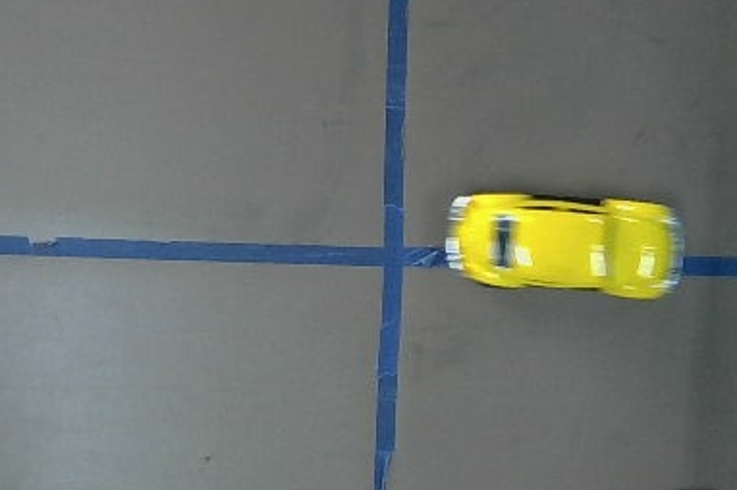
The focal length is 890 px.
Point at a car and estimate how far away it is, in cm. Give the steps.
Position in the image: (618, 247)
Endpoints: (448, 233), (681, 253)
Size in pixels = sqrt((681 - 448)**2 + (253 - 233)**2) = 234 px
Real size ~ 11.6 cm
Distance = focal length * real size / size in pixels = 890 * 11.6 / 234 = 44.1 cm
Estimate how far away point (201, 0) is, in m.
0.459
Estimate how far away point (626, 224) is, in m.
0.431
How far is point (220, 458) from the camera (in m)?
0.471
